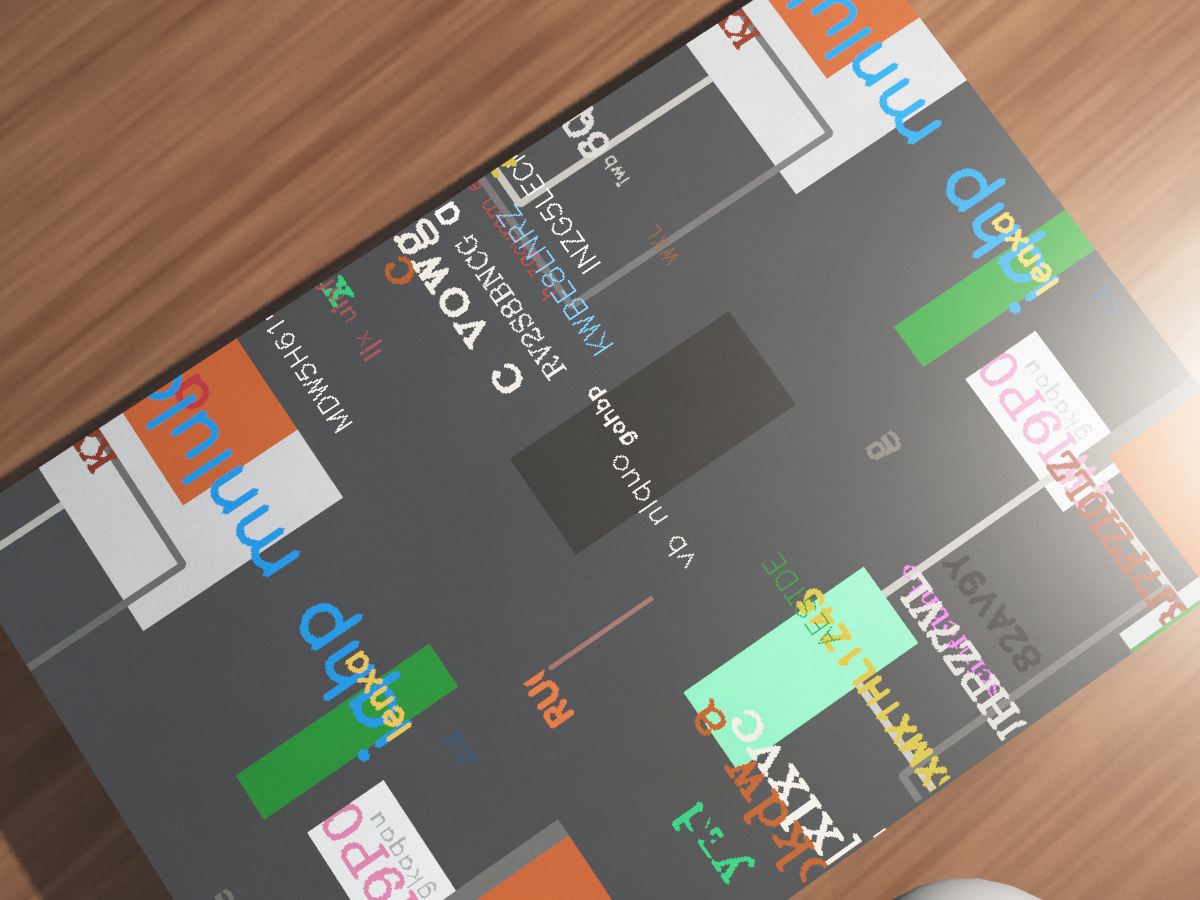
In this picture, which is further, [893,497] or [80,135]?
[80,135]

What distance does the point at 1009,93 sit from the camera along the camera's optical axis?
1.390ft

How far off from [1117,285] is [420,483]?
0.16 meters

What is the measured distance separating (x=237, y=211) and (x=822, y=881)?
0.680 feet

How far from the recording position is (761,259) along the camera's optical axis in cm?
38.7

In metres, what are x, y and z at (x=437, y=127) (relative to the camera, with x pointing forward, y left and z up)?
(0.422, 0.039, 0.078)

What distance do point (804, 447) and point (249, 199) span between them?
147mm

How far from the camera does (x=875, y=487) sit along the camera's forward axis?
1.241 feet

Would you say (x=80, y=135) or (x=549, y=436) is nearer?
(x=549, y=436)

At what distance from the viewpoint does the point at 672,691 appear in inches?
14.61

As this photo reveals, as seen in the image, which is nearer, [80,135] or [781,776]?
[781,776]

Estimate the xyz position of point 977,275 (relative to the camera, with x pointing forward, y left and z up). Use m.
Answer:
(0.386, -0.083, 0.038)

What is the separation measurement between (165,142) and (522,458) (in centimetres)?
12.4

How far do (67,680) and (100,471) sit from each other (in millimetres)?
45

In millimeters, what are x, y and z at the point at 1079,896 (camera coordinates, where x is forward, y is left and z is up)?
(392, -107, -100)

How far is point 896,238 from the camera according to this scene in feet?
1.27

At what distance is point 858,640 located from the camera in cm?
37.3

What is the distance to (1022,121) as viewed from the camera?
42.2 cm

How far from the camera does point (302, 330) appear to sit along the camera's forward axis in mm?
384

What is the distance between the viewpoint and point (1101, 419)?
1.249ft

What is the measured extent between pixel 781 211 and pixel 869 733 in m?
0.12
